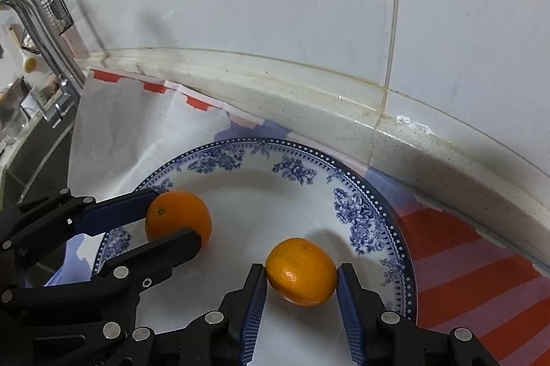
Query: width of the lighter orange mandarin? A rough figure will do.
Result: Approximately 3 cm.
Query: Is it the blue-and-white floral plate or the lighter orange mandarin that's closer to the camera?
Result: The lighter orange mandarin.
